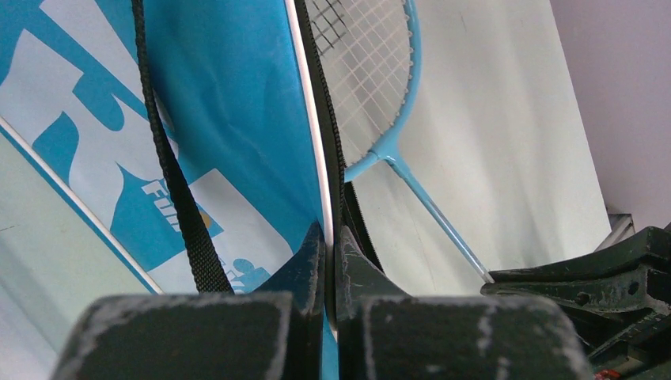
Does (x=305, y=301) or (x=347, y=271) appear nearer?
(x=305, y=301)

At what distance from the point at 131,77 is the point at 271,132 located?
14.0cm

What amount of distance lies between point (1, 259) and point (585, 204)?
68.3 centimetres

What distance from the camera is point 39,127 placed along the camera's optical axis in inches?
7.66

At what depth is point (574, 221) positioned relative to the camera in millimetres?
519

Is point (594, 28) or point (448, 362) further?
point (594, 28)

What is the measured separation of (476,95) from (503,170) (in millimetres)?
101

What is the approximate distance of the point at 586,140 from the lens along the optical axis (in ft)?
1.864

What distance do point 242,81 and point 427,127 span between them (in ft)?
0.850

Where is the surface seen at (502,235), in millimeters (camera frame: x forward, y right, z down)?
(417, 202, 55)

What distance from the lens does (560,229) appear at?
49.4 cm

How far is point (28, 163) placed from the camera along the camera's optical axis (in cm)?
19.1

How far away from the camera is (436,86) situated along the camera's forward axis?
0.379 meters

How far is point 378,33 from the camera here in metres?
0.340

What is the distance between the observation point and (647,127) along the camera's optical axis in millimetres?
558

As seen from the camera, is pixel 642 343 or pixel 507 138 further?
pixel 507 138

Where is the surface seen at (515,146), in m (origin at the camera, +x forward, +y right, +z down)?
(0.451, 0.236, -0.059)

